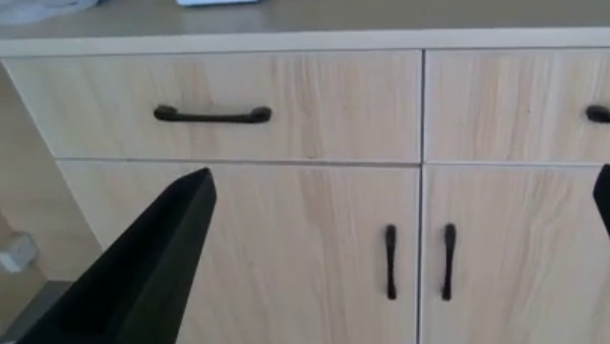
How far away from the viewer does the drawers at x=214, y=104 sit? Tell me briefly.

Roughly 0.503 m.

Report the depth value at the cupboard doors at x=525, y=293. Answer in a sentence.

I'd estimate 0.591 m.

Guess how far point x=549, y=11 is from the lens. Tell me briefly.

Estimated at 0.443 m.

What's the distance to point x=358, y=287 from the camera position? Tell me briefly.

0.636 m.

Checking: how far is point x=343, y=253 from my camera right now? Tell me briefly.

Roughly 0.600 m.

